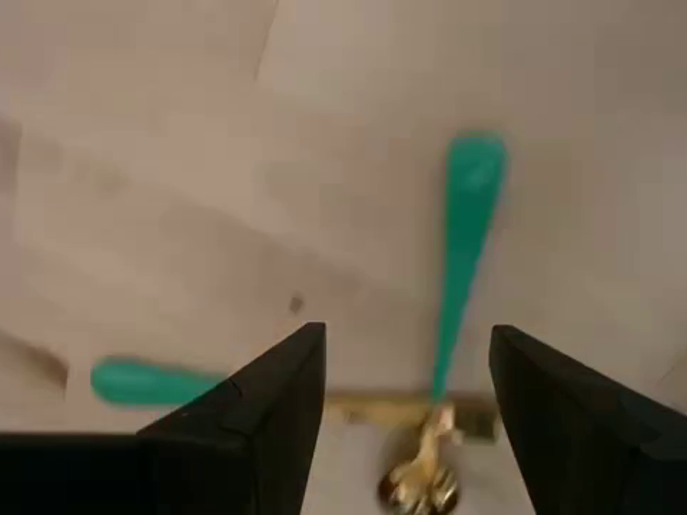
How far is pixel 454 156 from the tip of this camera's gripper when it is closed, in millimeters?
63

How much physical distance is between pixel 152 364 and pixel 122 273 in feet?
0.137

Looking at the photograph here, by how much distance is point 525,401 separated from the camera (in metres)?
0.085

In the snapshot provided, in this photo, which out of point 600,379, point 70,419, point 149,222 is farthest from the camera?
point 70,419

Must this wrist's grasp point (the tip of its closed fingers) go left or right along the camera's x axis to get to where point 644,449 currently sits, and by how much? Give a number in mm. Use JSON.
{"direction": "right", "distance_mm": 21}

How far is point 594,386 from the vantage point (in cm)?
7.2

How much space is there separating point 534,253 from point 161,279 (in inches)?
5.44

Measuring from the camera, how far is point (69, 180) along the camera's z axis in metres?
0.176

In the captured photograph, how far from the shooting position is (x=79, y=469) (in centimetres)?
3.6

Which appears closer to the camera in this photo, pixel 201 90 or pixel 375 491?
pixel 201 90

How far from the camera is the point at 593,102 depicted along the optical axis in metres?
0.127

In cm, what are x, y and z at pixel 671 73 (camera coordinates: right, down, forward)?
(8.9, -5.0, 12.0)

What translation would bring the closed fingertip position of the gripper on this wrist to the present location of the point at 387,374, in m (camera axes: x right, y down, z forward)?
(0.001, 0.025, 0.068)

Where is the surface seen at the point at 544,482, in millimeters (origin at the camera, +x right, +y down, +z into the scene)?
(36, 40, 79)

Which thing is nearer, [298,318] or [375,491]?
[298,318]

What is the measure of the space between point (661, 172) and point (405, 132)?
76 mm

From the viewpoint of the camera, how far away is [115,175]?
17.1 centimetres

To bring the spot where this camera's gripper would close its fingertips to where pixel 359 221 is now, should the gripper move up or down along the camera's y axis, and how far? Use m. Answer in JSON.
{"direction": "up", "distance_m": 0.031}

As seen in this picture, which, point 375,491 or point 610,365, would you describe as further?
point 375,491

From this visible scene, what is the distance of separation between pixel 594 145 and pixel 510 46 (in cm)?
3.8

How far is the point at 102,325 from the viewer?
19.9 cm

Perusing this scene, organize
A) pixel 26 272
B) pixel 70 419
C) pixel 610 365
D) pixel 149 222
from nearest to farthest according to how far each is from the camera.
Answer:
1. pixel 610 365
2. pixel 149 222
3. pixel 26 272
4. pixel 70 419

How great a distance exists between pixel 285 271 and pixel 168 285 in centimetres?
5.0

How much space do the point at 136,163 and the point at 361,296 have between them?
93mm

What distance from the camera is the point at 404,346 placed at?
0.170 m

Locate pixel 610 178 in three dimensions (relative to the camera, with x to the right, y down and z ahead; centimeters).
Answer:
(7.9, -2.4, 13.3)

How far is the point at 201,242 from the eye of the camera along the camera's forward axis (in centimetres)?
17.3
